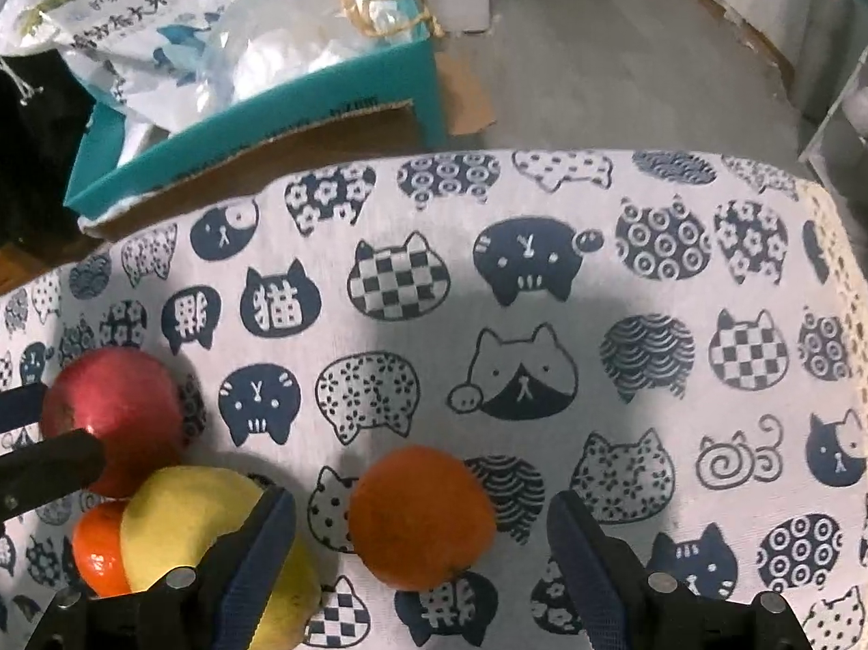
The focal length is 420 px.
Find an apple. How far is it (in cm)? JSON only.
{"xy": [115, 392], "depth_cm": 12.8}
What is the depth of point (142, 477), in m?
0.139
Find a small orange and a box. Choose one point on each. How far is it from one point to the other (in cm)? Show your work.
Small orange: at (422, 518), depth ≈ 11.6 cm
Box: at (395, 75), depth ≈ 24.5 cm
Difference in the image plane ≈ 26.6 cm
Depth difference = 24.5 - 11.6 = 12.9 cm
Straight-line distance = √(difference in the image plane² + depth difference²) = √(26.6² + 12.9²) = 29.6 cm
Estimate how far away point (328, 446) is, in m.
0.165
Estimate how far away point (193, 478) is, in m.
0.127
